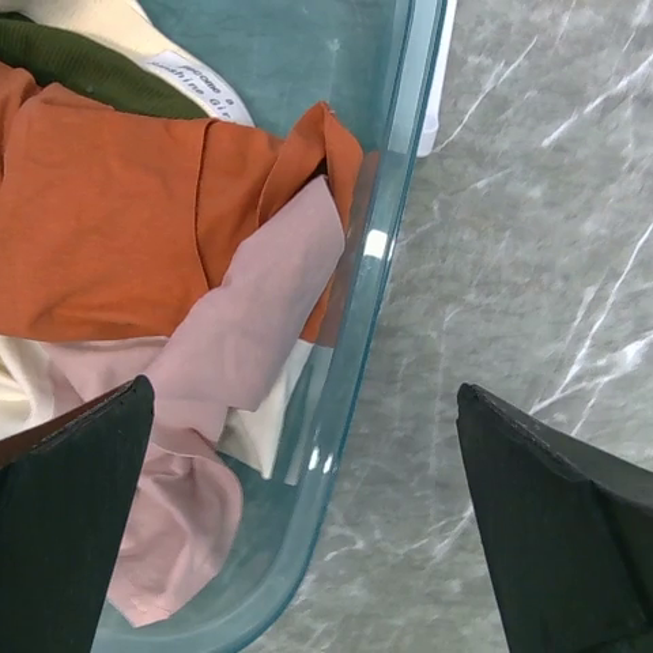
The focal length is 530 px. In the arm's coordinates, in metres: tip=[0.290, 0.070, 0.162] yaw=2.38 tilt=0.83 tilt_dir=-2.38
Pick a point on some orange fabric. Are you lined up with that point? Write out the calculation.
Orange fabric: at (56, 216)
Spot straight below the gripper: (303, 356)
Offset right in the image ≈ -0.100 m
Offset up in the image ≈ 0.058 m
Image right, in the arm's axes = (cos(yaw), sin(yaw)) = (cos(2.38), sin(2.38)) = (-0.724, 0.690)
Image up, in the arm's axes = (-sin(yaw), cos(yaw)) = (-0.690, -0.724)
Move = offset right × image right + offset up × image up = -0.100 × (-0.724, 0.690) + 0.058 × (-0.690, -0.724) = (0.032, -0.111) m
New position = tip + move = (0.290, 0.070) + (0.032, -0.111) = (0.322, -0.041) m
Distance to move = √(0.032² + (-0.111)²) = 0.116 m
Lined up (within 0.02 m)? 0.116 ≥ 0.02, so no
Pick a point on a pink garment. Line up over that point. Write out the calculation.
Pink garment: at (225, 354)
Spot straight below the gripper: (303, 356)
Offset right in the image ≈ -0.032 m
Offset up in the image ≈ 0.004 m
Image right, in the arm's axes = (cos(yaw), sin(yaw)) = (cos(2.38), sin(2.38)) = (-0.724, 0.690)
Image up, in the arm's axes = (-sin(yaw), cos(yaw)) = (-0.690, -0.724)
Move = offset right × image right + offset up × image up = -0.032 × (-0.724, 0.690) + 0.004 × (-0.690, -0.724) = (0.020, -0.025) m
New position = tip + move = (0.290, 0.070) + (0.020, -0.025) = (0.310, 0.045) m
Distance to move = √(0.020² + (-0.025)²) = 0.032 m
Lined up before moving (within 0.02 m)? 0.032 ≥ 0.02, so no
